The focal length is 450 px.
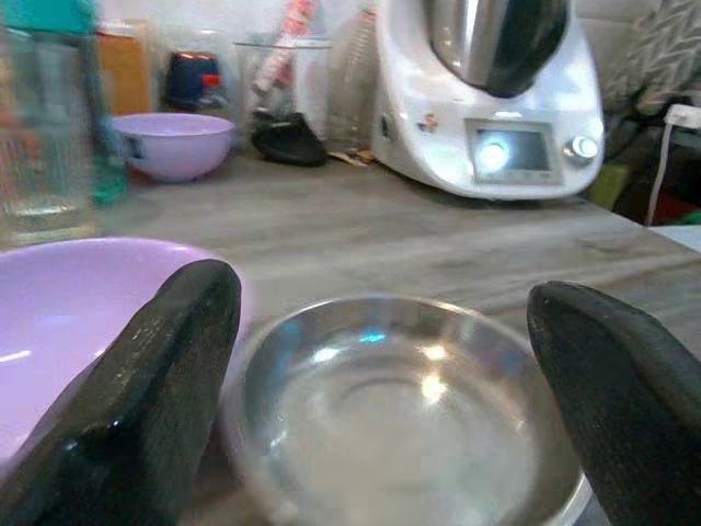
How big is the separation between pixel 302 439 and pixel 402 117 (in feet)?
1.339

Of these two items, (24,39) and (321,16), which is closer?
(24,39)

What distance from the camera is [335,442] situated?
0.672ft

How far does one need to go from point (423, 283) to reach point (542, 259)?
0.134m

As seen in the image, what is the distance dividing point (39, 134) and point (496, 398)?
1.208ft

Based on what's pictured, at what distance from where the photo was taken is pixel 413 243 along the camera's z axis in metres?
0.418

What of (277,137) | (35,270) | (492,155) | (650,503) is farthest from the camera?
(277,137)

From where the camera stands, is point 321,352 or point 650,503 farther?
point 321,352

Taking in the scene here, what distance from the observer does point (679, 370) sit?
0.207 feet

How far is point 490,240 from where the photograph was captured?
44.1 centimetres

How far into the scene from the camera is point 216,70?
60.8 cm

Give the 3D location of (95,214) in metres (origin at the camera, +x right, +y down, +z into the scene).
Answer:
(-0.248, -0.045, 0.423)

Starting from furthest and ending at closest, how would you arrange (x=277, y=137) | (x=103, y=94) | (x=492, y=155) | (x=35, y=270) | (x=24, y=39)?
1. (x=277, y=137)
2. (x=492, y=155)
3. (x=103, y=94)
4. (x=24, y=39)
5. (x=35, y=270)

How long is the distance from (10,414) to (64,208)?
8.91 inches

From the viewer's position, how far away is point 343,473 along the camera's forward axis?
18.9cm

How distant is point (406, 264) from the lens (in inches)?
14.91

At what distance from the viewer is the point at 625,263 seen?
0.417m

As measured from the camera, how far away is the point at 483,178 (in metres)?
0.517

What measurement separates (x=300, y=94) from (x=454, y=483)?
57.6cm

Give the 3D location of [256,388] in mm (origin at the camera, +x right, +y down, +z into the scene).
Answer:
(-44, 57, 201)

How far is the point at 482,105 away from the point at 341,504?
49.4 centimetres

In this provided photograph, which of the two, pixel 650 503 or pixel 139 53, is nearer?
pixel 650 503

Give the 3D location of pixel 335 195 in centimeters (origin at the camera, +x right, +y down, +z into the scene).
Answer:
(-2.3, -7.8, 53.1)
